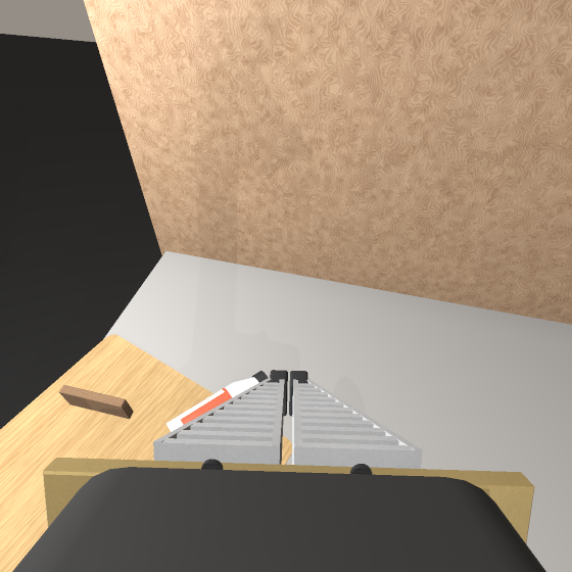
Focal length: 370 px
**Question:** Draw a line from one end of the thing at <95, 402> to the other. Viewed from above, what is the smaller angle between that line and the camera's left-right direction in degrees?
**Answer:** 13°

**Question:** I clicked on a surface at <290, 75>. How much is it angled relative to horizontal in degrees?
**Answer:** 90°

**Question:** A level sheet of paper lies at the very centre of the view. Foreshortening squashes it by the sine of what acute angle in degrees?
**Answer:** 47°

